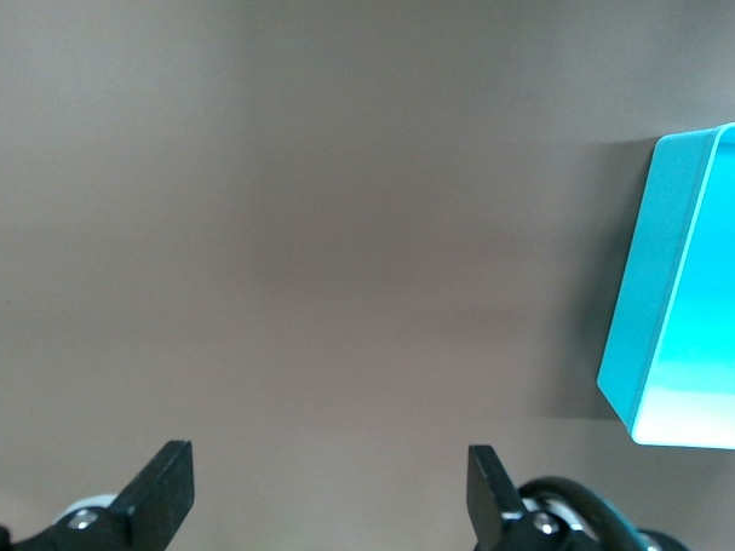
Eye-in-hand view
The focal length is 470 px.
Prompt: camera to the surface at column 451, row 394 distance pls
Roughly is fine.
Response: 58 centimeters

Prompt: What's the z-distance of the surface at column 435, row 374 from the camera? Roughly is fine.
Response: 57 centimeters

Prompt: What's the z-distance of the surface at column 727, row 343 from the camera? Roughly is fine.
Response: 56 centimeters

Prompt: I'm trying to figure out if the surface at column 59, row 103 or the surface at column 573, row 348 is closer to the camera. Which?
Response: The surface at column 59, row 103

Prompt: Quick one: depth of the surface at column 673, row 211? Roughly is fine.
Response: 46 centimeters

Prompt: Along the viewing direction, how far away is the surface at column 595, row 133? Roughly is fine.
Response: 49 centimeters

